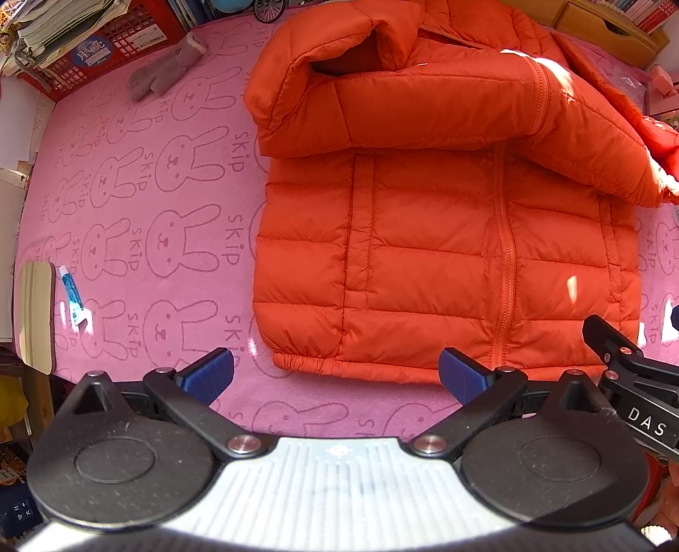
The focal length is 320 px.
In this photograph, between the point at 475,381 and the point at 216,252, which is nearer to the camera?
the point at 475,381

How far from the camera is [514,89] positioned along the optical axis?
7.23 inches

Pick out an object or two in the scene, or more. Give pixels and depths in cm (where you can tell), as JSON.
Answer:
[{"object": "pink bunny-print mat", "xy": [170, 221], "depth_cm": 32.6}, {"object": "red plastic crate", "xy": [98, 47]}]

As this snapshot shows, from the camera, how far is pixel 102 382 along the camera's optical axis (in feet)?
0.25

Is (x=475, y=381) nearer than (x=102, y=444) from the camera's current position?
No

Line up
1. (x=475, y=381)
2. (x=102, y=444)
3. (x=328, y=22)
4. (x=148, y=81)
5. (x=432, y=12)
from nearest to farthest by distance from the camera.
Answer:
(x=102, y=444) → (x=475, y=381) → (x=328, y=22) → (x=432, y=12) → (x=148, y=81)

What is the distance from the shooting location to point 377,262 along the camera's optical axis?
0.890ft

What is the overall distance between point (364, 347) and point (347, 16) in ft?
0.89

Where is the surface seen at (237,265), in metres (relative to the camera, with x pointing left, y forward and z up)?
(0.104, 0.313, 0.010)

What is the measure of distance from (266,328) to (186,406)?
7.77 inches

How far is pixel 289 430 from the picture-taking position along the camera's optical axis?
293 millimetres

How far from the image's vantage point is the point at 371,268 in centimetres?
27.1

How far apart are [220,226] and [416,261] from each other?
0.20 meters

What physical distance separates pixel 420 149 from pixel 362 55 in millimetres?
105

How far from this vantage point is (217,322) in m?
0.31

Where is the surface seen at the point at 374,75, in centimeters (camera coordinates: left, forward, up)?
(-2.8, 20.5, 15.1)

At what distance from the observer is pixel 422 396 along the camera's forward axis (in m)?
0.29

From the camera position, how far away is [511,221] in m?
0.27
